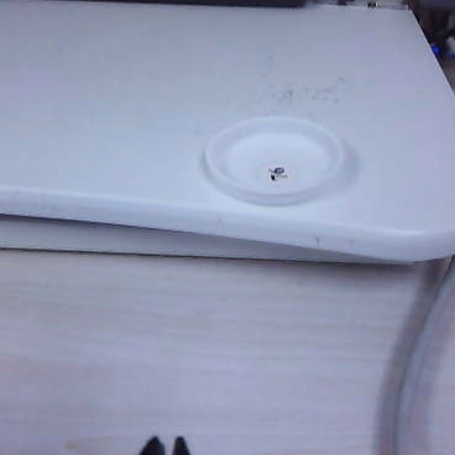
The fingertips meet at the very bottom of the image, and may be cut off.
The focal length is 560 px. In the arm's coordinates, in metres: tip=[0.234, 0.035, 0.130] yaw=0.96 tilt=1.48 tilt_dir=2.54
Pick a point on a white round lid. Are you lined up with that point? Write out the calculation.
White round lid: pixel (276, 160)
Going straight down, the gripper lands: below the image
Offset right in the image ≈ 0.030 m
Offset up in the image ≈ 0.196 m
Image right, in the arm's axes = (cos(yaw), sin(yaw)) = (cos(0.96), sin(0.96)) = (0.574, 0.819)
Image up, in the arm's axes = (-sin(yaw), cos(yaw)) = (-0.819, 0.574)
Move = offset right * image right + offset up * image up = 0.030 * (0.574, 0.819) + 0.196 * (-0.819, 0.574) = (-0.143, 0.137) m
New position = tip + move = (0.234, 0.035) + (-0.143, 0.137) = (0.091, 0.172) m
Length of the move = sqrt((-0.143)^2 + 0.137^2) = 0.198 m
Lined up (within 0.02 m)? 0.198 >= 0.02, so no
